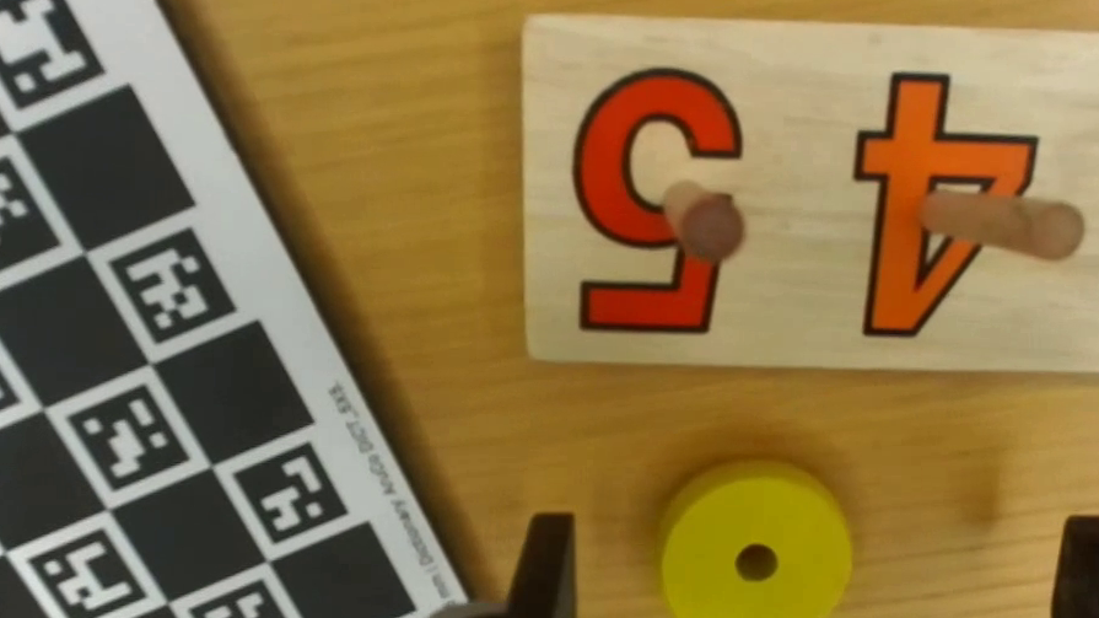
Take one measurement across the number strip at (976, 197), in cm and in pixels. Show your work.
Actual size ≈ 5.4 cm
Endpoints: (972, 370), (981, 30)
Size in pixels = √((981 - 972)² + (370 - 30)²) = 340 px
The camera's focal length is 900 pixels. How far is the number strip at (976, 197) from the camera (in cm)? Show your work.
Depth = focal length × actual size / size in pixels = 900 × 5.4 / 340 = 14.3 cm
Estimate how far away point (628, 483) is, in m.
0.171
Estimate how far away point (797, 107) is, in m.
0.139
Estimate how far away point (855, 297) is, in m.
0.149
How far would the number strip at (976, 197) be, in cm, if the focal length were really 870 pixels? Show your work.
Depth = focal length × actual size / size in pixels = 870 × 5.4 / 340 = 13.8 cm
